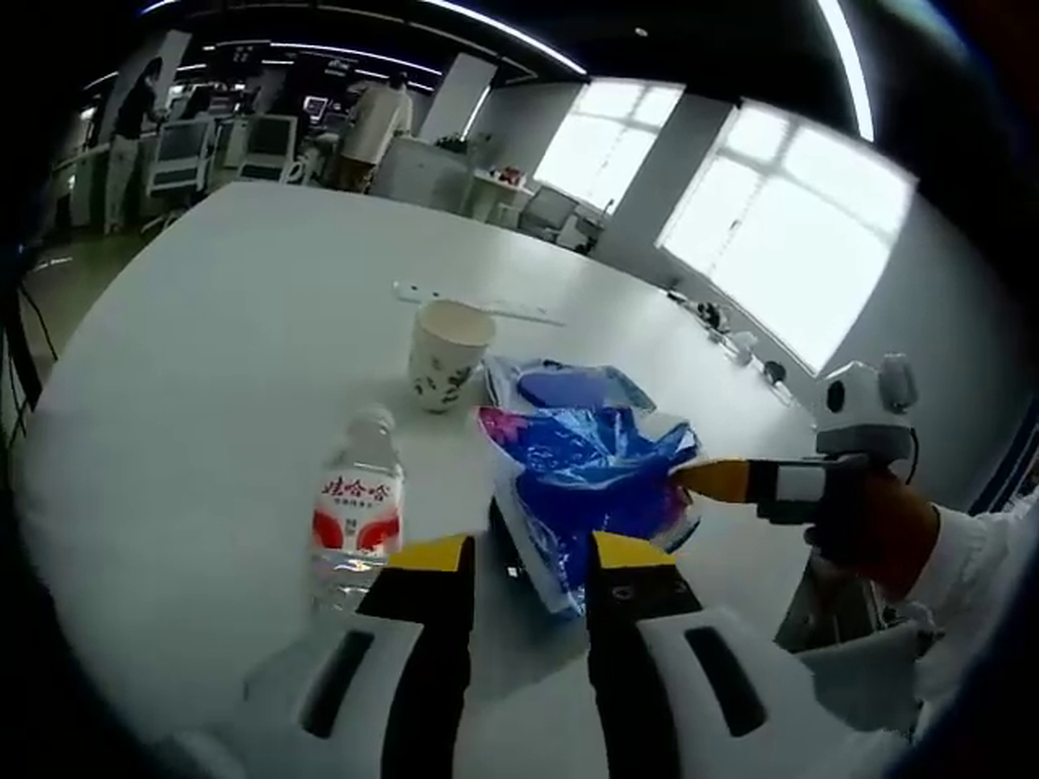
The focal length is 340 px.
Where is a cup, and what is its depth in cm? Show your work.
Pixel: (460, 325)
Edge pixels: (416, 397), (466, 305)
Apparent size = sqrt((466 - 416)**2 + (397 - 305)**2) = 105 px
Actual size ~ 9.2 cm
Depth = focal length * actual size / apparent size = 340 * 9.2 / 105 = 29.8 cm
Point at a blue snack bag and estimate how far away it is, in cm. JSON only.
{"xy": [593, 474], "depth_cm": 16.2}
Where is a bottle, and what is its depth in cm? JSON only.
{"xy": [359, 503], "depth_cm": 14.5}
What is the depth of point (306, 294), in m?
0.334
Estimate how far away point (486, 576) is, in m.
0.198
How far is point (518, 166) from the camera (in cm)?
430.9
